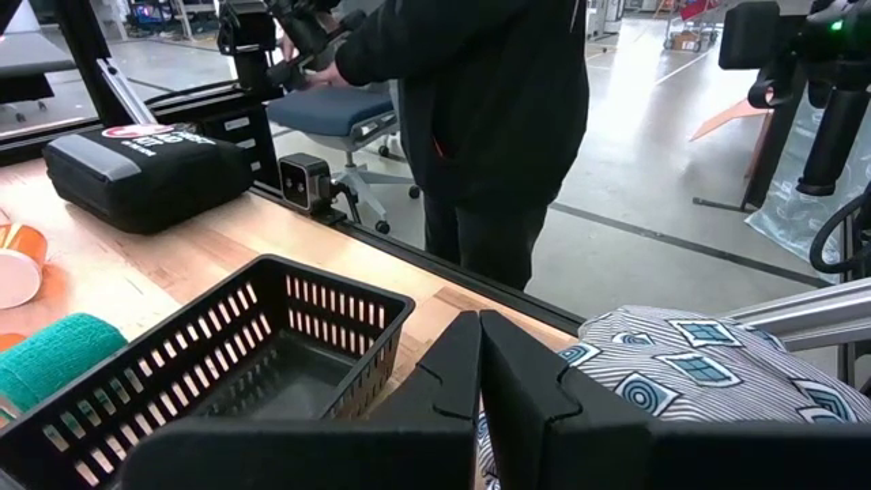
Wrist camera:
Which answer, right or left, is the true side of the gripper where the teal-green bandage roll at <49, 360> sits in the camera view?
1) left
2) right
1)
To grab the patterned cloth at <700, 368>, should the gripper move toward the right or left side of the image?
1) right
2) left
1)
